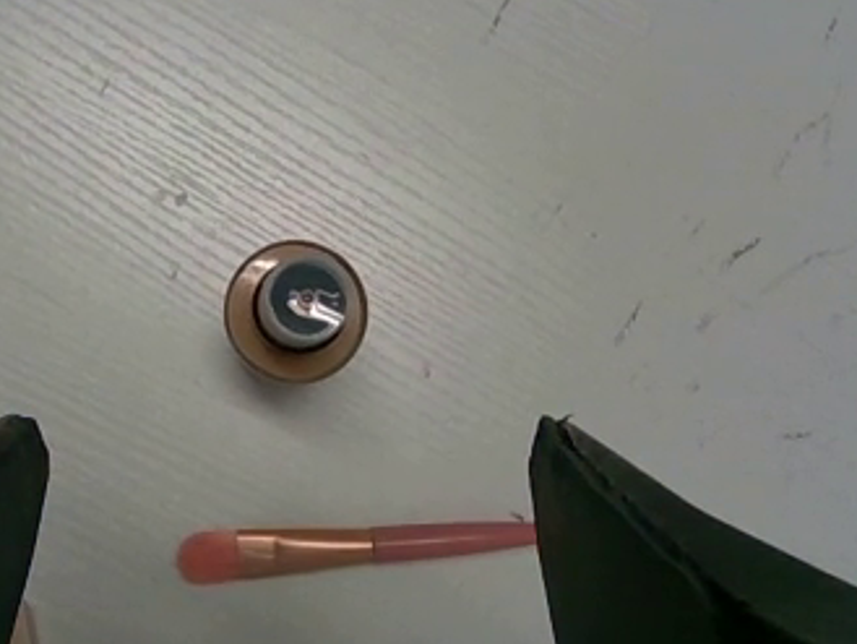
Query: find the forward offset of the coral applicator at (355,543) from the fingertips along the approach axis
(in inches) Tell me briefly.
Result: Approx. 2.4 inches.
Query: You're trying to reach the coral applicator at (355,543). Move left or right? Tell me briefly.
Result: Right for the coral applicator at (355,543).
